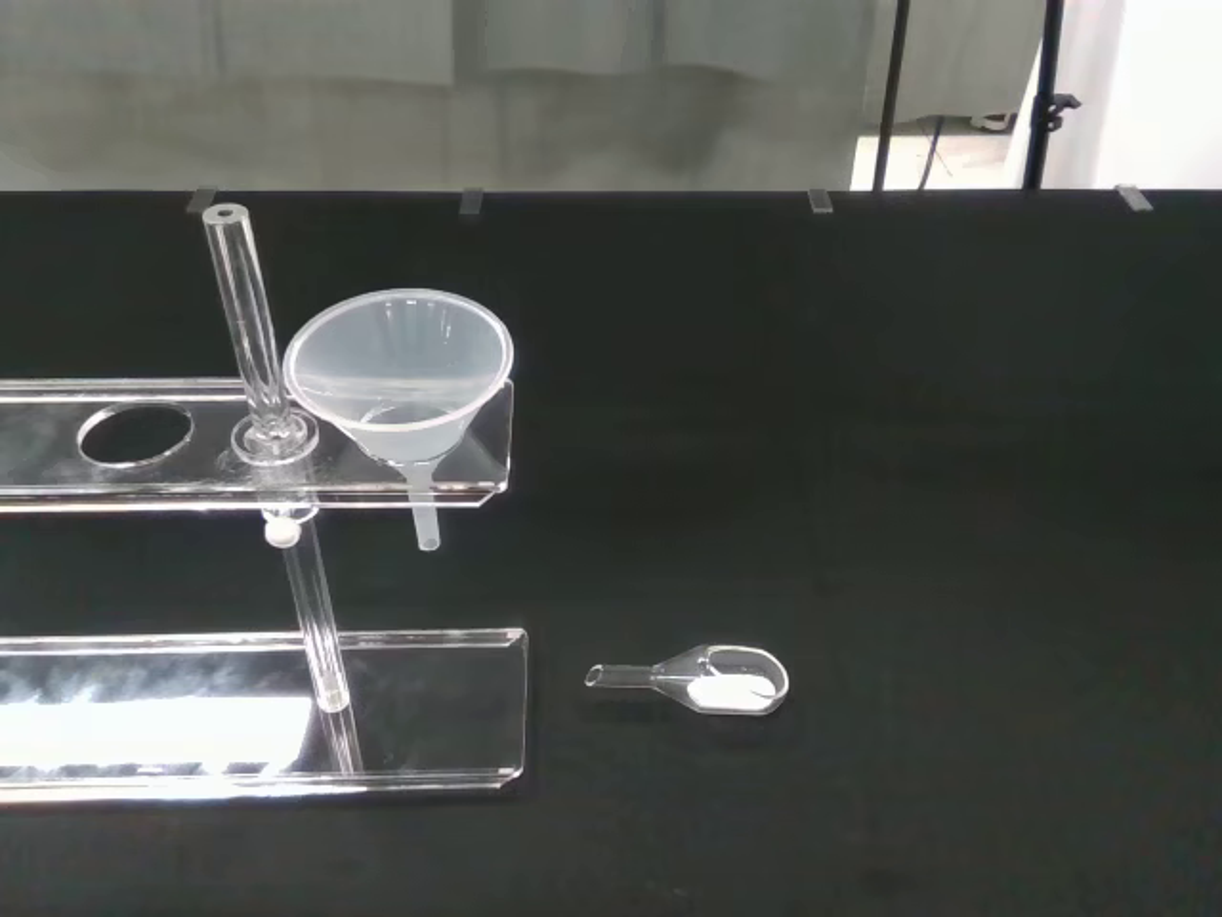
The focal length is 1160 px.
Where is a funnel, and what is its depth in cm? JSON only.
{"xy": [401, 367], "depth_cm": 50.2}
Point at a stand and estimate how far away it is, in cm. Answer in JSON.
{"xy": [312, 711], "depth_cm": 60.3}
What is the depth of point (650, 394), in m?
0.82
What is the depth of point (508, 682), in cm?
62.0
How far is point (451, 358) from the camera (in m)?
0.49
